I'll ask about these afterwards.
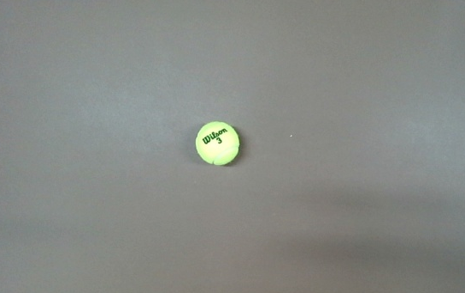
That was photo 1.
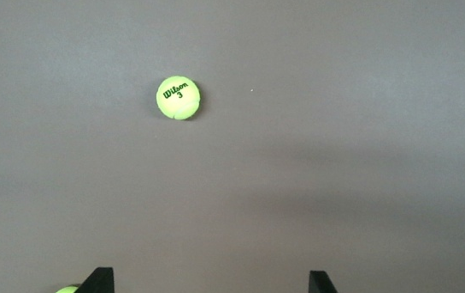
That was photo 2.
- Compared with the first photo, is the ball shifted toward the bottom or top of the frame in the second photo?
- top
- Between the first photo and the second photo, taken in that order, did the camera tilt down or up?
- down
